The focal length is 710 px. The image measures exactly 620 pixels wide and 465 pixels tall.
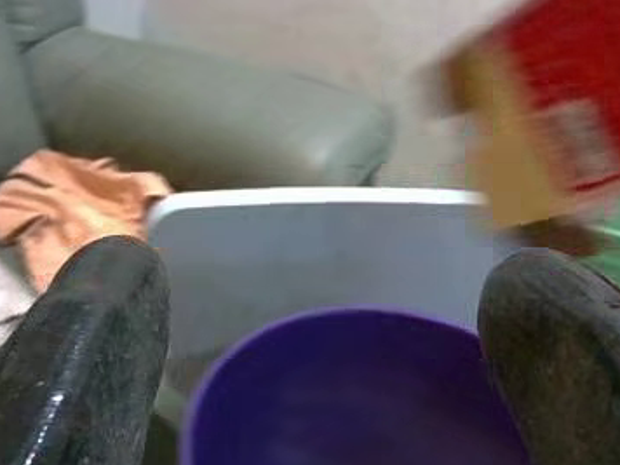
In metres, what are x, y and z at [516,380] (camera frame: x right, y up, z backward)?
(0.028, -0.020, -0.097)

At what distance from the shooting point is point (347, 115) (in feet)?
3.125

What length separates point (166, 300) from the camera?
102 millimetres

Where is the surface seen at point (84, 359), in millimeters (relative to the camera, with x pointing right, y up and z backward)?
(-22, -12, -68)

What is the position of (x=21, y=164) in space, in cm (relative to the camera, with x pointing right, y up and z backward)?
(-40.0, 9.4, -96.1)

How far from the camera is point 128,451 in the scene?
80mm

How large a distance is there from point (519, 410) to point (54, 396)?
0.201ft

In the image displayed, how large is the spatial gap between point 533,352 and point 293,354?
45.1 cm

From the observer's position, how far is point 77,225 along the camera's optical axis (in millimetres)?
860

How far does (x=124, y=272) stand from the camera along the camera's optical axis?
0.290ft

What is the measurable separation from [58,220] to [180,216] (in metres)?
0.377

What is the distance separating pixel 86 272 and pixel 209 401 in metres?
0.383

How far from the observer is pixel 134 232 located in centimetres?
87.1

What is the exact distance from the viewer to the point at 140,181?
3.010 ft

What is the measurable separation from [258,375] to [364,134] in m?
0.495

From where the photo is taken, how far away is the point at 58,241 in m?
0.842

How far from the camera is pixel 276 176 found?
2.938ft

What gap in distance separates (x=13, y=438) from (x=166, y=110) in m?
0.953
